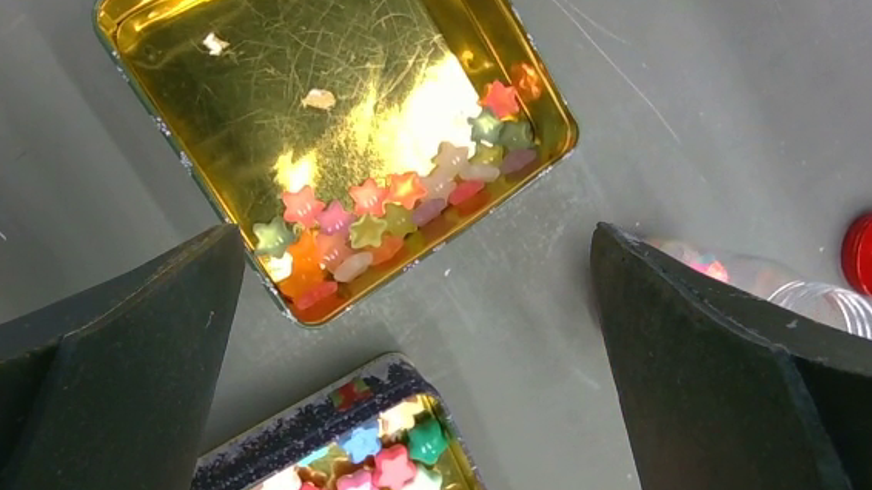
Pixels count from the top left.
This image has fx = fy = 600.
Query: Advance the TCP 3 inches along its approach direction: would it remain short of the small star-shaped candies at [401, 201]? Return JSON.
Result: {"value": true}
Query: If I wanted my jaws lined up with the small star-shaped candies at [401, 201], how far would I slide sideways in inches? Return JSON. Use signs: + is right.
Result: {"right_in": -0.2}
